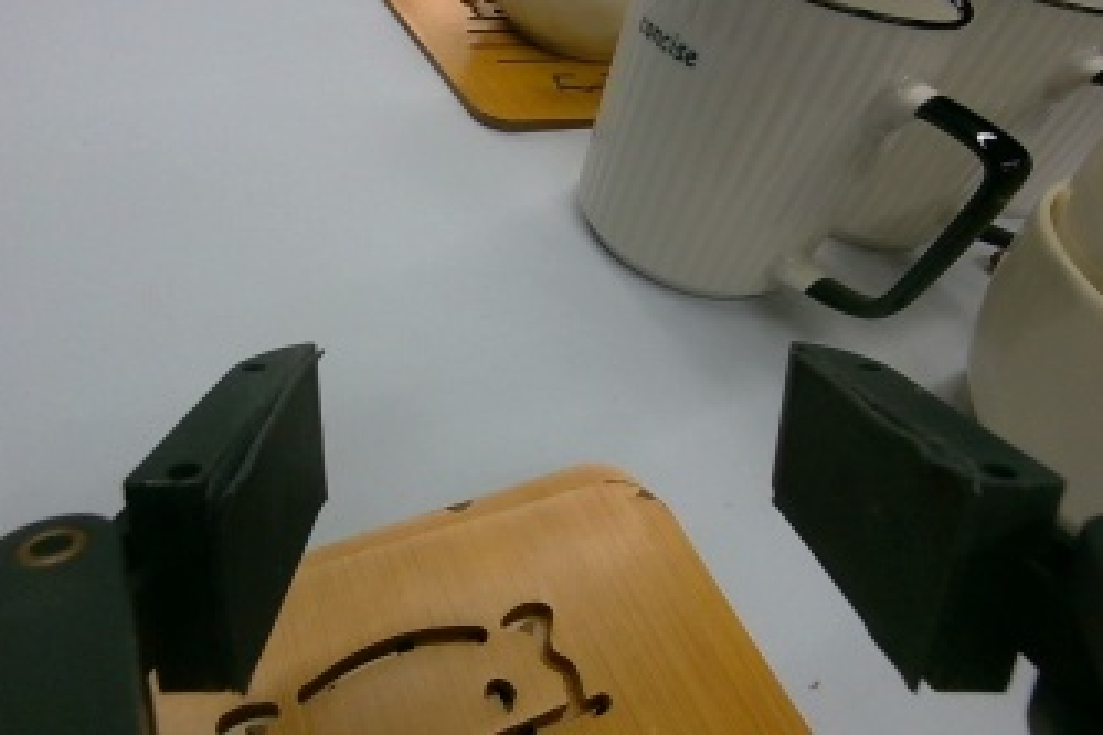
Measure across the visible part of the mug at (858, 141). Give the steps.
Real size: about 11.1 cm
Edge pixels: (611, 69), (1015, 187)
Apparent size = sqrt((1015 - 611)^2 + (187 - 69)^2) = 421 px
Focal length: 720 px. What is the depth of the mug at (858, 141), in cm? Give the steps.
Distance = focal length * real size / apparent size = 720 * 11.1 / 421 = 19.0 cm
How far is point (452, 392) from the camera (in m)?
0.19
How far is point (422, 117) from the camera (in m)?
0.29
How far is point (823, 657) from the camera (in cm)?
15.8
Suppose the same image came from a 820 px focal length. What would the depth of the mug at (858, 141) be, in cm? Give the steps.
Distance = focal length * real size / apparent size = 820 * 11.1 / 421 = 21.6 cm
